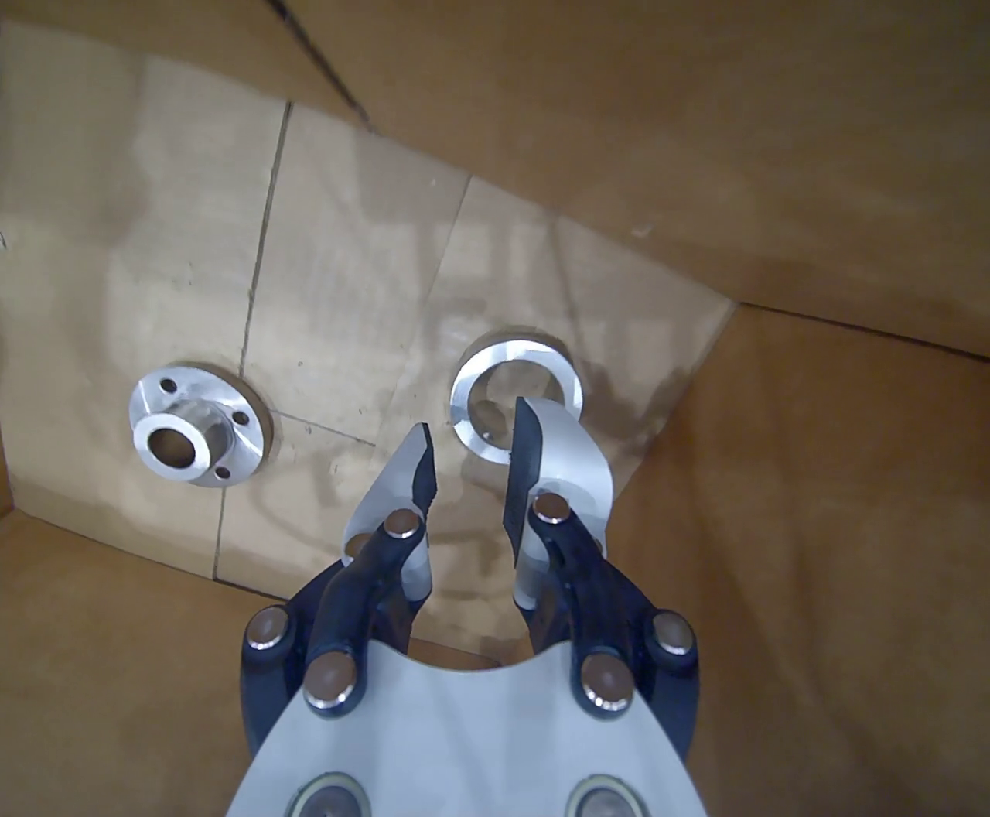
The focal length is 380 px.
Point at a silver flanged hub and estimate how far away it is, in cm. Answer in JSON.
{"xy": [201, 429], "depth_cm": 14.5}
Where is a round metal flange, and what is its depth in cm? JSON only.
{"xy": [527, 350], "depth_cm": 13.6}
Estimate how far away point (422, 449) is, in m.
0.111
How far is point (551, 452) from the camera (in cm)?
8.9
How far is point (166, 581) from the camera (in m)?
0.183
